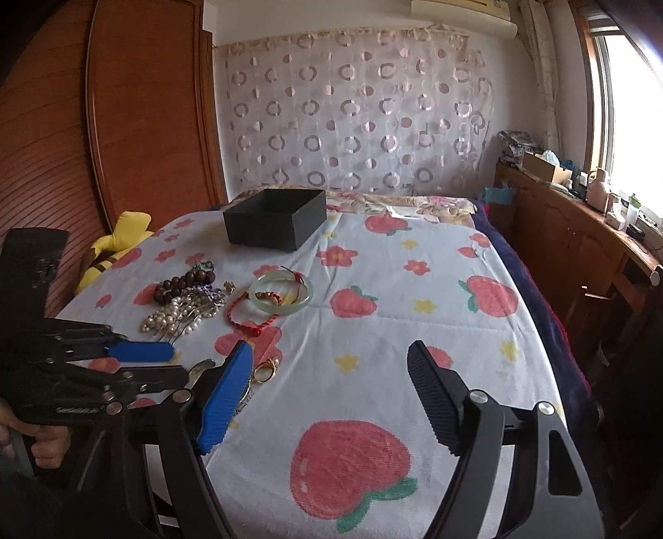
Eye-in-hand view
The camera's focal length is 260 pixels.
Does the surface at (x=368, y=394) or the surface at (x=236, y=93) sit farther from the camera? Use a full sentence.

Comparing the surface at (x=368, y=394) with the surface at (x=236, y=93), the object at greater depth is the surface at (x=236, y=93).

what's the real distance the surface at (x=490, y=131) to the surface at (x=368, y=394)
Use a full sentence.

The actual distance between the surface at (x=490, y=131) and the surface at (x=368, y=394) is close to 8 feet.

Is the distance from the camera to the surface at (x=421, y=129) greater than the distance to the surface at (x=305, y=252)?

yes

